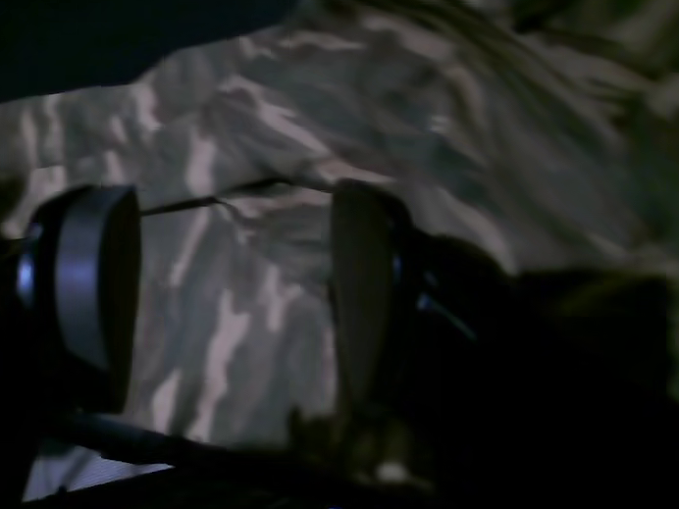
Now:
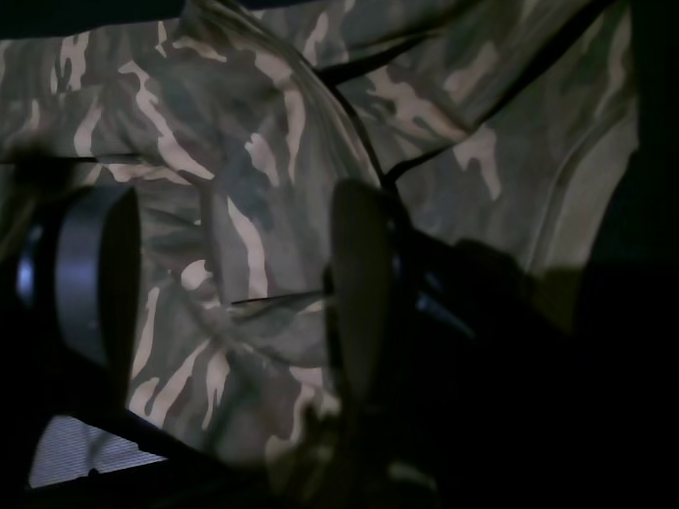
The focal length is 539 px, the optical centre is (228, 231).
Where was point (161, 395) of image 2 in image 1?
hidden
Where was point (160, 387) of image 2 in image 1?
hidden
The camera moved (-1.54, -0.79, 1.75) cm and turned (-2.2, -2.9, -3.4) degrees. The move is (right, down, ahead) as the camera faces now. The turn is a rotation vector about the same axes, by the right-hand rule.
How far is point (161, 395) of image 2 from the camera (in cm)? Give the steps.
Match in image 1: hidden, so can't triangulate
Depth by eye ≈ 25.9 cm
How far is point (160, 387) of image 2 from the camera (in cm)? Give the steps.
Match in image 1: hidden, so can't triangulate
Depth by eye ≈ 26.2 cm
